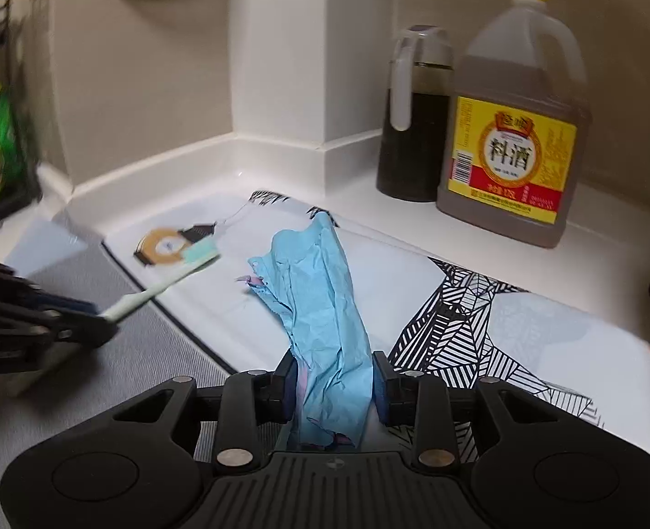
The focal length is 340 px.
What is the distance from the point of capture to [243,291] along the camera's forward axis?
8.80 inches

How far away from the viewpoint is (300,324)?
14.5 centimetres

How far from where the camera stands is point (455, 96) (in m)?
0.29

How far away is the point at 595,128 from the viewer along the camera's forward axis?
0.28m

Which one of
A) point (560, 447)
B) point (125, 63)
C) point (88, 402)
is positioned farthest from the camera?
point (125, 63)

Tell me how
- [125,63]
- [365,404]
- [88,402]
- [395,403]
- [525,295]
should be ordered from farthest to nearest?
[125,63], [525,295], [88,402], [365,404], [395,403]

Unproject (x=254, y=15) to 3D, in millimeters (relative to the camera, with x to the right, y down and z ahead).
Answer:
(-87, -297, 326)

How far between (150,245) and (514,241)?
13.69 inches

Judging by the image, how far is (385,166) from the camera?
15.22 inches

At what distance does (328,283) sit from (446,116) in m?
0.27

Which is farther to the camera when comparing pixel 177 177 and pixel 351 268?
pixel 177 177

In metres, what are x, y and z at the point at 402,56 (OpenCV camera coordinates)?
(0.074, -0.207, 0.290)

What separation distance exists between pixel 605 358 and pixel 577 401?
38 mm

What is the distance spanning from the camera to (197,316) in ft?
0.67

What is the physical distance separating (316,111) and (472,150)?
0.549 ft

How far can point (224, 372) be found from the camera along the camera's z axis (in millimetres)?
165

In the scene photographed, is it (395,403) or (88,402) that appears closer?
(395,403)

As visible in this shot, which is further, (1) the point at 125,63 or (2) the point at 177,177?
(2) the point at 177,177

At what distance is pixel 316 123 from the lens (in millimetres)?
355

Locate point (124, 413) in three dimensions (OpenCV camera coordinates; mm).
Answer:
(-50, 36, 69)

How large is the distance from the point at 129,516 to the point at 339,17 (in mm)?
404

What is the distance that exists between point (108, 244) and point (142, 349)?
165mm

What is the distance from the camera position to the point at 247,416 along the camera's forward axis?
0.239 ft
